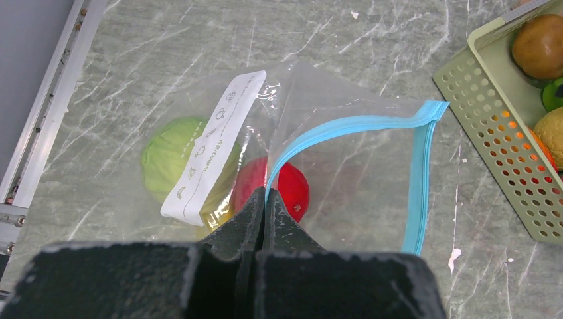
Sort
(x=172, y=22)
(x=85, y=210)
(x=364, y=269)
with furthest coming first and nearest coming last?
(x=172, y=22), (x=85, y=210), (x=364, y=269)

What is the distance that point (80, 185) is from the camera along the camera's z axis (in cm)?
31.8

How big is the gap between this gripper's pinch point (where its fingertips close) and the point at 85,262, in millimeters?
118

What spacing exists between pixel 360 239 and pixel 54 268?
355 millimetres

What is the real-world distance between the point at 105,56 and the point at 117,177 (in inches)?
5.98

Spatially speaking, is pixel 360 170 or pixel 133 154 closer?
pixel 133 154

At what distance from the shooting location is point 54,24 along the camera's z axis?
14.39 inches

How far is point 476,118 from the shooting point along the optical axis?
1.198ft

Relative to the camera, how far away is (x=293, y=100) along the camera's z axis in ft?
1.215

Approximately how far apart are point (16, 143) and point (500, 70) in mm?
662

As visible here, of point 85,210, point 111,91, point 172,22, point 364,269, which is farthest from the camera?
point 172,22

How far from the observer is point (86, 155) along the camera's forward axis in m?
0.325

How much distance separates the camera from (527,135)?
12.38 inches

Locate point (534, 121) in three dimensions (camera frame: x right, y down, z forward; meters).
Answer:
(0.377, -0.059, 0.421)

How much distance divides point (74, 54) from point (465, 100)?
501 millimetres

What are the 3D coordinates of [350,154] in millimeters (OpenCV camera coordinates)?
(91, -9, 372)

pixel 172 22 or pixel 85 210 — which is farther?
pixel 172 22

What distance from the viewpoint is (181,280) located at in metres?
0.032

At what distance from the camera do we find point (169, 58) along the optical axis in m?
0.360

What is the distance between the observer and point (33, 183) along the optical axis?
0.322m

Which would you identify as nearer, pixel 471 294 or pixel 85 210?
pixel 85 210

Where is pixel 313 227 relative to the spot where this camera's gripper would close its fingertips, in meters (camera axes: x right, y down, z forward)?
(0.046, 0.063, 0.198)

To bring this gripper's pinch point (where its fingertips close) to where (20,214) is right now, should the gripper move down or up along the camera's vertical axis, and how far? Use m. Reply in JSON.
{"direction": "down", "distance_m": 0.042}

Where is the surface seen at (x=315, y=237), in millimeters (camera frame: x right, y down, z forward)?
(41, 92, 346)

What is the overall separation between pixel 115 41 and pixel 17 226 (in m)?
0.241

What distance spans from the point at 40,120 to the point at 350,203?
39.2 centimetres

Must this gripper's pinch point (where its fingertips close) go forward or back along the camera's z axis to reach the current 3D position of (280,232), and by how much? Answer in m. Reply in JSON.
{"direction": "back", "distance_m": 0.062}
